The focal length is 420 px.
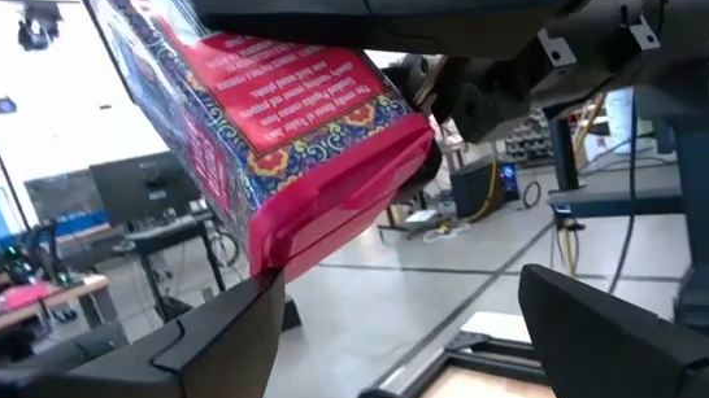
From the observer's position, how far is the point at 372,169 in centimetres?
8.8

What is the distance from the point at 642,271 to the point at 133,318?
3.706m

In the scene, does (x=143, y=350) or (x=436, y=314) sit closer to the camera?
(x=143, y=350)

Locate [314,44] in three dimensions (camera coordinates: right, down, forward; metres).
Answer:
(-0.008, -0.033, 0.092)

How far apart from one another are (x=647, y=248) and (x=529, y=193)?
84.23 inches

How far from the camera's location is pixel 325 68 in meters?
0.090

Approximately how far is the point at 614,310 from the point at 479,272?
340.6 centimetres

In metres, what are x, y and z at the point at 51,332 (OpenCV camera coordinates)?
(-2.007, 0.886, 2.785)

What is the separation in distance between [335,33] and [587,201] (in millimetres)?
1017

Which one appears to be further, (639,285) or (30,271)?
(30,271)

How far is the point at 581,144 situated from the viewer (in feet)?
3.444

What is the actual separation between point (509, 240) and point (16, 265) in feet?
12.594

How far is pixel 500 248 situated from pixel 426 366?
3.194 m

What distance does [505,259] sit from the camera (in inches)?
132.98

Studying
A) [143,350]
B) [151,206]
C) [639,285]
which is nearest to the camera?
[143,350]

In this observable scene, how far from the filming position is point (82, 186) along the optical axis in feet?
13.752

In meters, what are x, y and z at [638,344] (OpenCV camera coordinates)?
(0.045, 0.023, 0.064)

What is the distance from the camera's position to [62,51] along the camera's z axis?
4331mm

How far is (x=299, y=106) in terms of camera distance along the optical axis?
8.5 centimetres

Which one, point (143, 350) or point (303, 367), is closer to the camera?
point (143, 350)

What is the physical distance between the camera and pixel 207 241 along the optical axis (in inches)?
142.80

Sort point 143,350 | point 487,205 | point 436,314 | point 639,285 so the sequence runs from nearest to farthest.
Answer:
point 143,350
point 639,285
point 436,314
point 487,205

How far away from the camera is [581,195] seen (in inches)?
38.43
